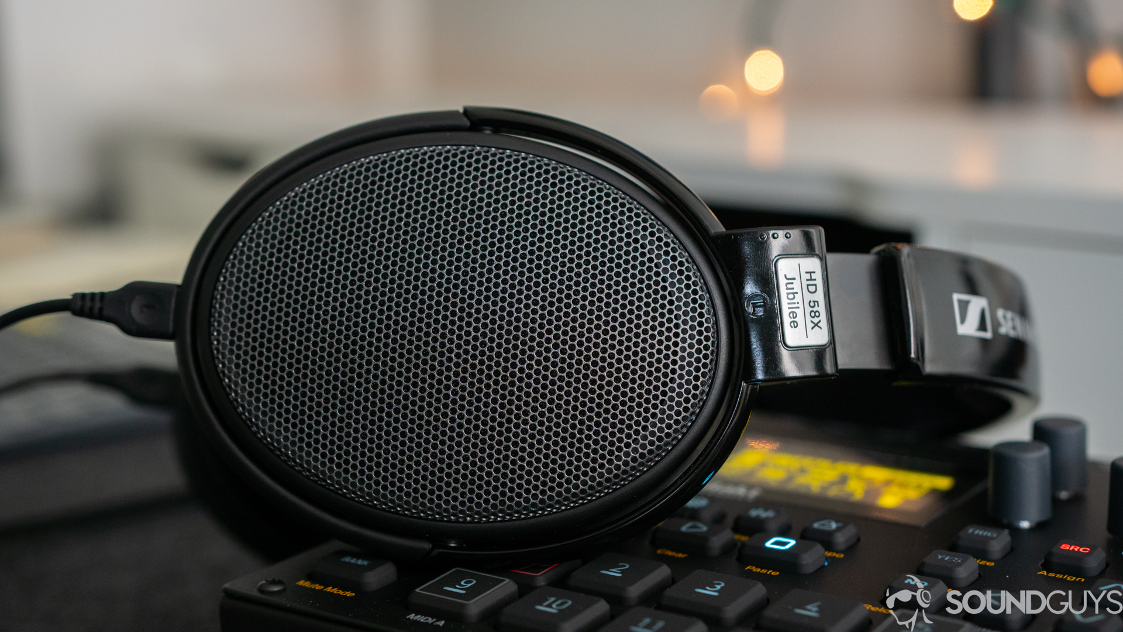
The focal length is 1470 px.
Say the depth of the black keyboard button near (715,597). About 25cm
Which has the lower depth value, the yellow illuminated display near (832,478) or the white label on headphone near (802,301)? The white label on headphone
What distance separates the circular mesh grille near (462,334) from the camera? About 27cm
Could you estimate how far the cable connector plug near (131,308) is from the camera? About 29cm
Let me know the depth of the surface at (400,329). About 27cm
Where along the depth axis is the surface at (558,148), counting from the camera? About 28cm
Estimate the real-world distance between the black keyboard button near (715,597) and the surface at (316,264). About 10cm
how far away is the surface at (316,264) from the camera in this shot About 28cm
